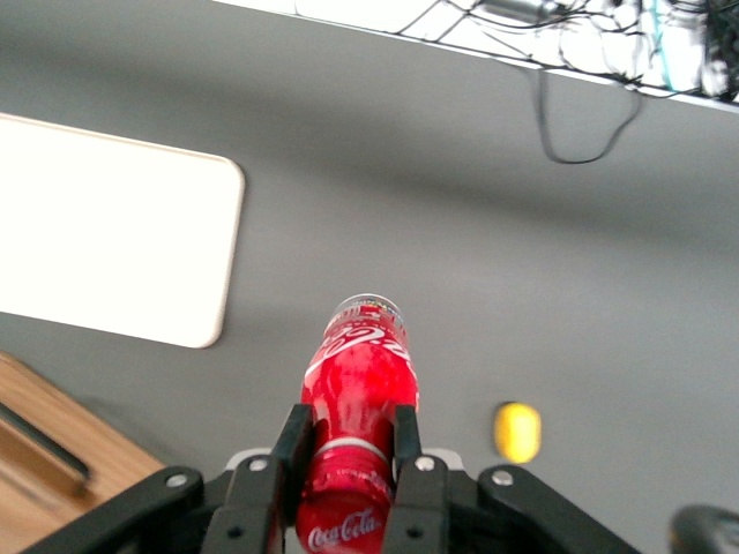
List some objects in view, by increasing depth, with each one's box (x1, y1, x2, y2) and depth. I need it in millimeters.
- yellow object: [494, 403, 542, 464]; 597 mm
- white rectangular board: [0, 114, 245, 347]; 610 mm

